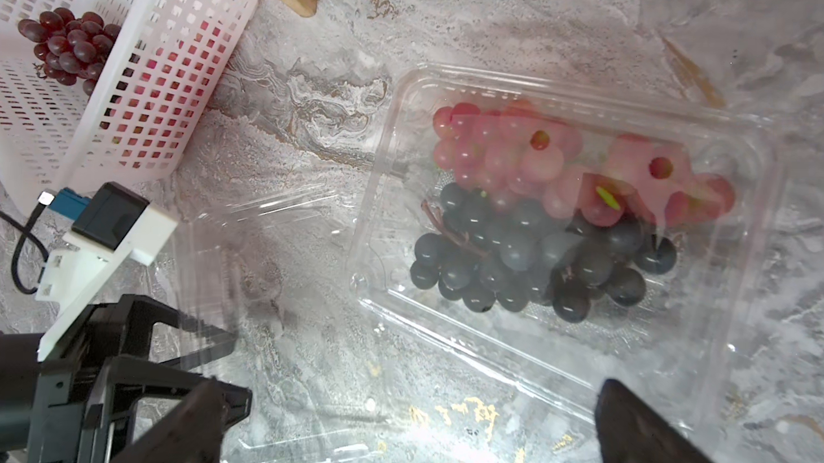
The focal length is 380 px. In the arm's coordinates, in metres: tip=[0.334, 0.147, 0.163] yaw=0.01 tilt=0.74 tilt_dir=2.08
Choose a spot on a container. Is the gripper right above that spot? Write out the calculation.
Container: at (660, 344)
Going straight down, the gripper lands at: (505, 318)
Error right in the picture ≈ 0.079 m
Error up in the picture ≈ -0.008 m
Picture right, in the arm's axes = (cos(yaw), sin(yaw)) = (cos(0.01), sin(0.01)) = (1.000, 0.010)
Picture up, in the arm's axes = (-sin(yaw), cos(yaw)) = (-0.010, 1.000)
Move = error right × picture right + error up × picture up = 0.079 × (1.000, 0.010) + (-0.008) × (-0.010, 1.000) = (0.079, -0.007) m
Target = tip + move = (0.334, 0.147) + (0.079, -0.007) = (0.413, 0.140) m
Length of the move = √(0.079² + (-0.007)²) = 0.079 m
Lined up (within 0.02 m)? 0.079 ≥ 0.02, so no
